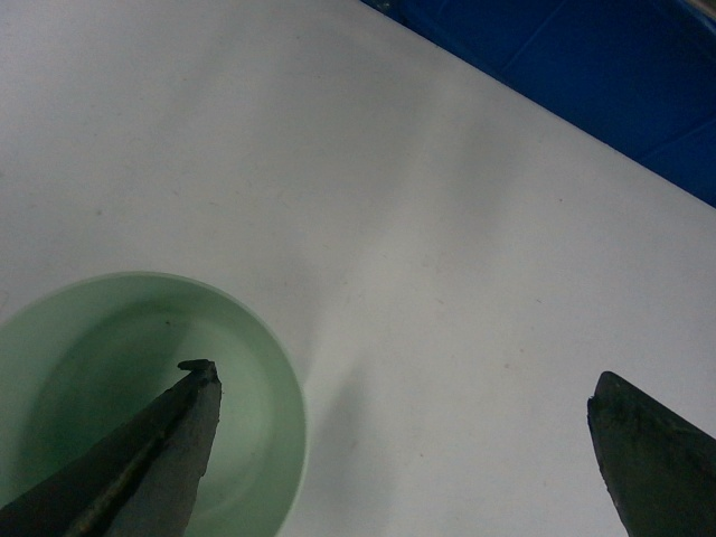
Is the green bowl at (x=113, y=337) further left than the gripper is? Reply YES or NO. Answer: YES.
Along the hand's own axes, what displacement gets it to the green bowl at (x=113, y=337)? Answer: 11.6 cm to the left, then 4.4 cm down, then 7.0 cm forward.
